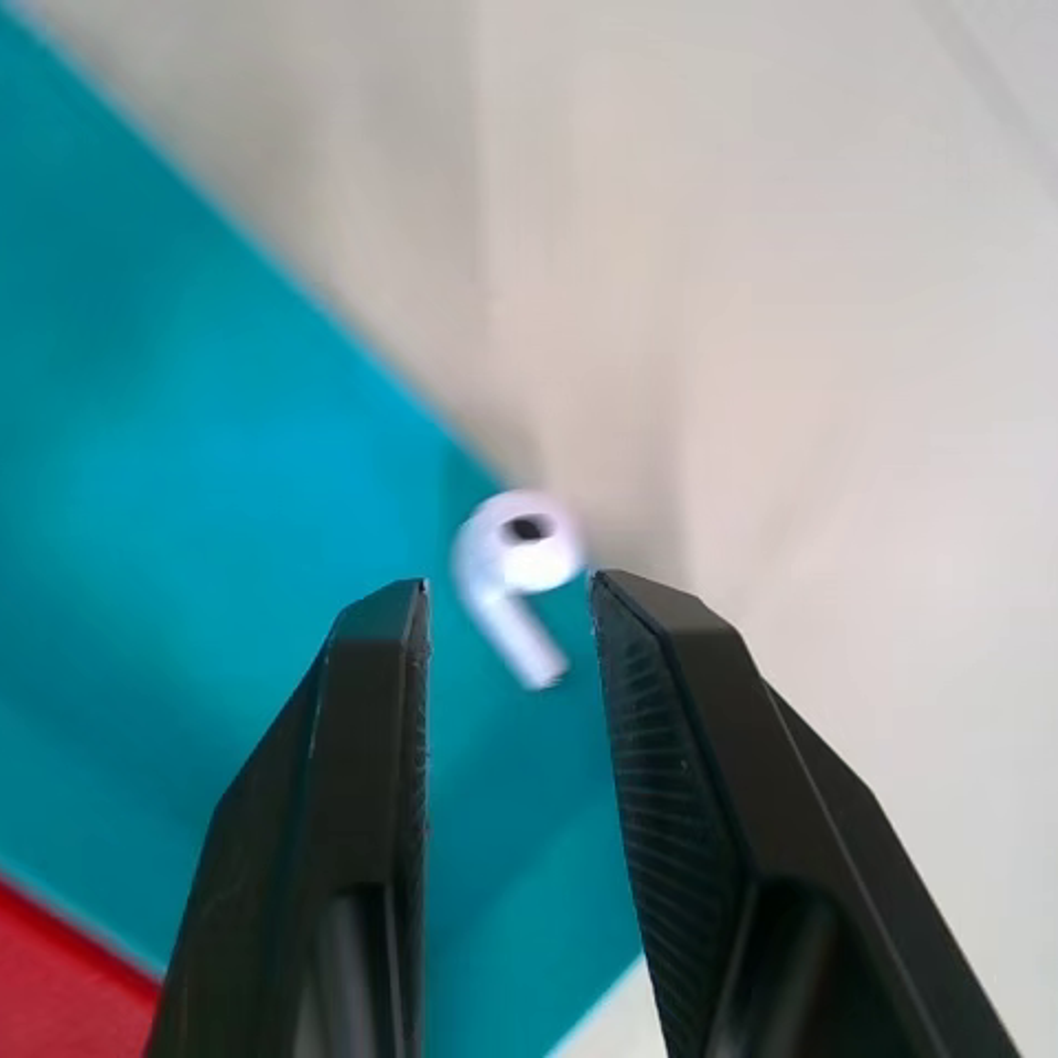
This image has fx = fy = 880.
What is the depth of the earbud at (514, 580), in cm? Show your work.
Real span ≈ 2.8 cm
Edge pixels: (502, 654), (530, 492)
Span in pixels = sqrt((530 - 502)^2 + (654 - 492)^2) = 164 px
Depth = focal length * real span / span in pixels = 880 * 2.8 / 164 = 15.0 cm
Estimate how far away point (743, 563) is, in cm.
16.4
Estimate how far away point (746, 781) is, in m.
0.063
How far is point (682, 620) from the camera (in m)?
0.079
